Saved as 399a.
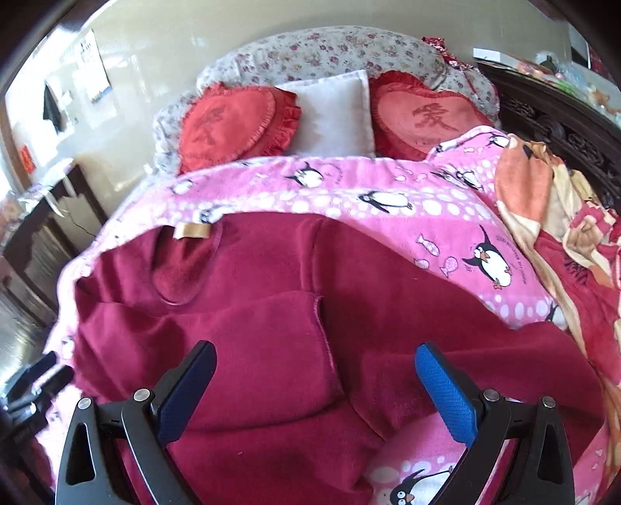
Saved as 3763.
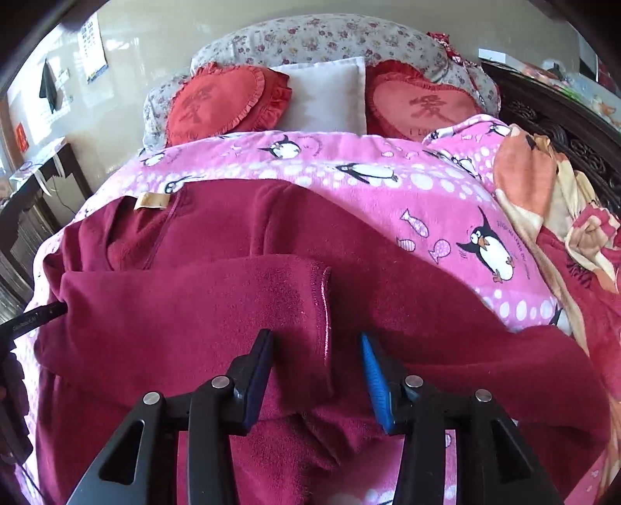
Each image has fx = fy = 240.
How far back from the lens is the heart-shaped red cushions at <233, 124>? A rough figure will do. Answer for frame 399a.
50 cm
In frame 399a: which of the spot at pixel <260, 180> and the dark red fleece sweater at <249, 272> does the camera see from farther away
the spot at pixel <260, 180>
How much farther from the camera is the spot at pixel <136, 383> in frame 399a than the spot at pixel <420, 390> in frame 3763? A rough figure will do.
10 cm
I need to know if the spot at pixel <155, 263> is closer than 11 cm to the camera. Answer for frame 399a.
no
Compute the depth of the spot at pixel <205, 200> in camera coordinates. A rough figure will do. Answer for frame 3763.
18 cm
